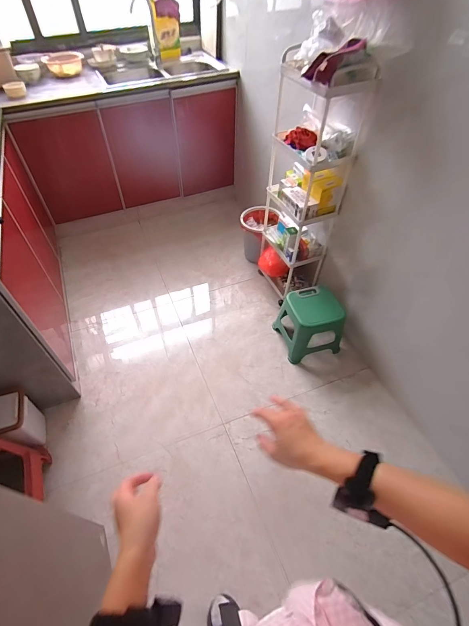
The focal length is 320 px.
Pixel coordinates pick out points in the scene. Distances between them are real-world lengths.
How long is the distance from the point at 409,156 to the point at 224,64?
1.54 m

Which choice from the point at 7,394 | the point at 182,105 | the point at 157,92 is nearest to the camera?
the point at 7,394

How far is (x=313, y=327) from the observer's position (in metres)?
1.47

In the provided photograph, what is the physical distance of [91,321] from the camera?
1.72m

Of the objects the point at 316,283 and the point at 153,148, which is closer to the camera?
the point at 316,283

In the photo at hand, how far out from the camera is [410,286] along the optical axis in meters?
1.40

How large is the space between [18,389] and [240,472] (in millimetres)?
979

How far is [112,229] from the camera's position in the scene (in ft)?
7.83

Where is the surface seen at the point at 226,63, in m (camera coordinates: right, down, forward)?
(-0.069, -1.582, 2.164)

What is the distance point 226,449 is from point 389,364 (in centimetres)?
86.9

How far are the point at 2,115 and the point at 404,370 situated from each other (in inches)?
91.67

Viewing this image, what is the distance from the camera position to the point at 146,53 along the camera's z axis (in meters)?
2.16

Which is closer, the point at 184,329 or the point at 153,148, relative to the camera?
the point at 184,329

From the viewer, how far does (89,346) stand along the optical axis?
1.63m

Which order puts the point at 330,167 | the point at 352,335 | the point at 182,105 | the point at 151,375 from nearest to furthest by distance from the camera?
1. the point at 330,167
2. the point at 151,375
3. the point at 352,335
4. the point at 182,105

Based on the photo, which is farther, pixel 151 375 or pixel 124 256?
pixel 124 256

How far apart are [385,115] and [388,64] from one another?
0.14m

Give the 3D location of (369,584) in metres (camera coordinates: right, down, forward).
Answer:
(0.442, 0.905, 1.008)

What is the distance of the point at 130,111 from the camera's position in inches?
76.24

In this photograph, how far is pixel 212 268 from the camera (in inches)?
81.17

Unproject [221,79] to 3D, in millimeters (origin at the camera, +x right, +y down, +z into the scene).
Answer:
(-97, -1449, 2104)

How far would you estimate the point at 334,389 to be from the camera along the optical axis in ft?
4.83

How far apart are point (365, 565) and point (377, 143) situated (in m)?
1.50
